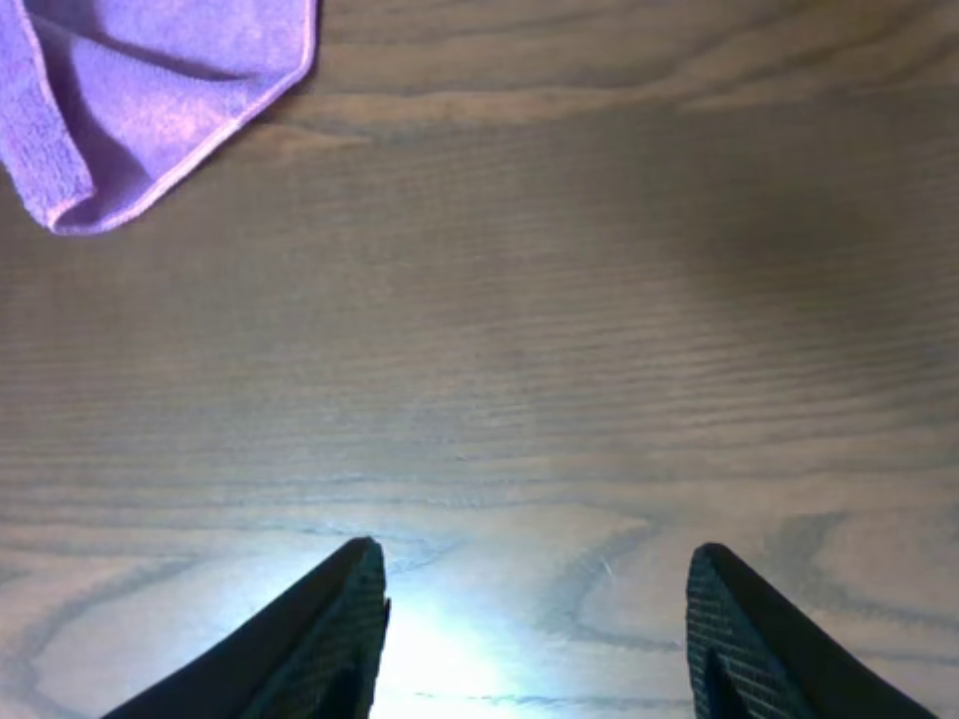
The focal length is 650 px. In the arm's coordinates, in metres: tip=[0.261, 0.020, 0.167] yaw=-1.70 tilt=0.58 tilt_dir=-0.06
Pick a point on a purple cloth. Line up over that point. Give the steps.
Purple cloth: at (88, 90)
Spot straight below the gripper: (555, 504)
Gap right in the image ≈ -0.209 m
Gap up in the image ≈ 0.181 m
Image right, in the arm's axes = (cos(yaw), sin(yaw)) = (cos(-1.70), sin(-1.70)) = (-0.129, -0.992)
Image up, in the arm's axes = (-sin(yaw), cos(yaw)) = (0.992, -0.129)
Move = gap right × image right + gap up × image up = -0.209 × (-0.129, -0.992) + 0.181 × (0.992, -0.129) = (0.207, 0.184) m
New position = tip + move = (0.261, 0.020) + (0.207, 0.184) = (0.468, 0.204) m
Distance to move = √(0.207² + 0.184²) = 0.277 m
Lined up before the move (within 0.02 m)? 0.277 ≥ 0.02, so no
